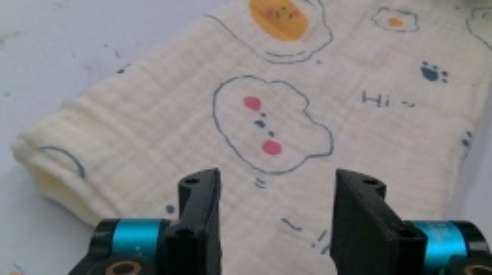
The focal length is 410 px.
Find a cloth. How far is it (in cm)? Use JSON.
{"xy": [327, 76], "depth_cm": 20.3}
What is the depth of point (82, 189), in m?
0.128
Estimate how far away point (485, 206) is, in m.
0.171
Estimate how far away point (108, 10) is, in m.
0.232
